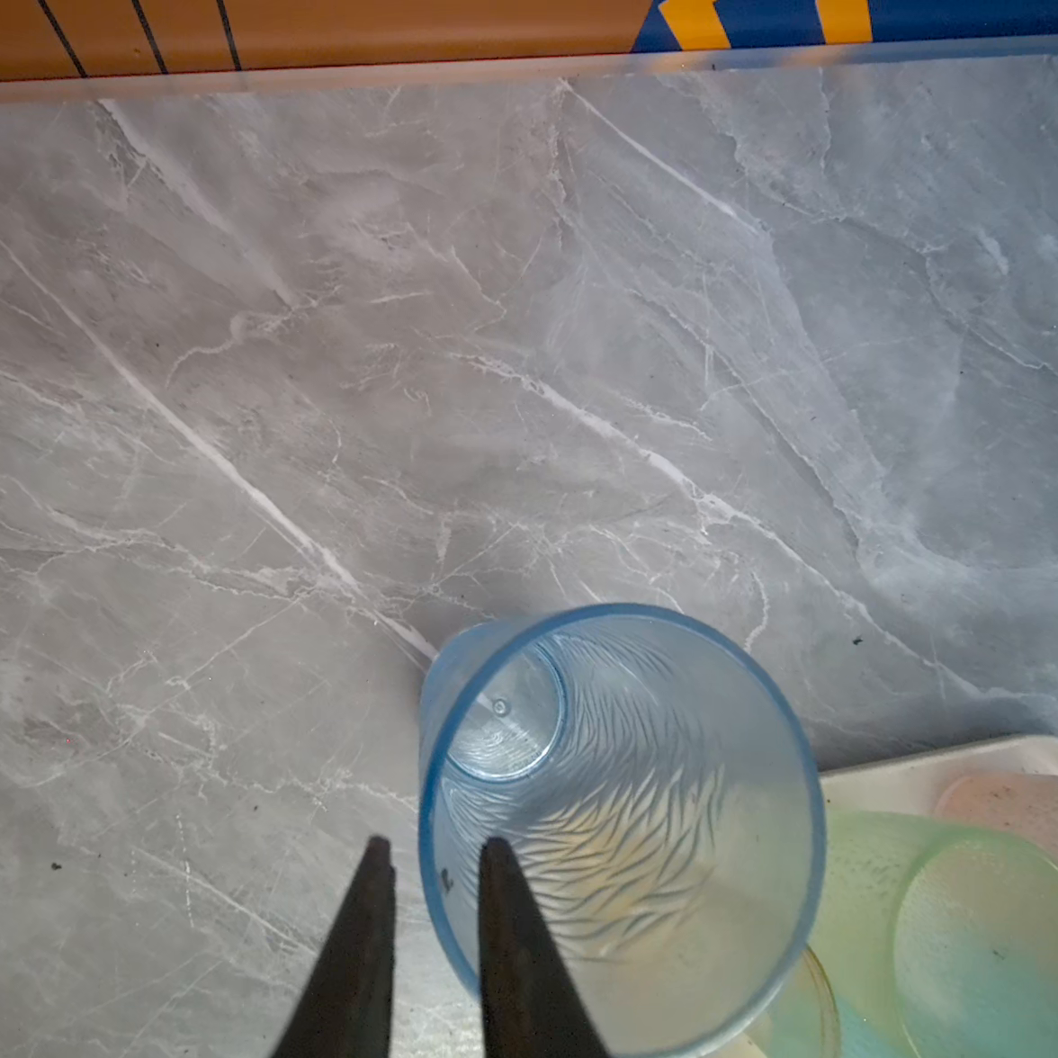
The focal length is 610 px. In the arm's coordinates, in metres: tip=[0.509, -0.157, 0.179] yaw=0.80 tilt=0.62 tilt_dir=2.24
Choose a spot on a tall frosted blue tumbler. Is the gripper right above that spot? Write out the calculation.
Tall frosted blue tumbler: at (667, 897)
Going straight down, the gripper lands at: (423, 830)
Offset right in the picture: about 0.062 m
Offset up in the picture: about -0.025 m
Picture right, in the arm's axes = (cos(yaw), sin(yaw)) = (cos(0.80), sin(0.80)) = (0.697, 0.717)
Picture up, in the arm's axes = (-sin(yaw), cos(yaw)) = (-0.717, 0.697)
Move = offset right * picture right + offset up * picture up = 0.062 * (0.697, 0.717) + (-0.025) * (-0.717, 0.697) = (0.061, 0.027) m
Goal = tip + move = (0.509, -0.157) + (0.061, 0.027) = (0.570, -0.130) m
Distance to move = sqrt(0.061^2 + 0.027^2) = 0.067 m
Lined up (within 0.02 m)? 0.067 >= 0.02, so no
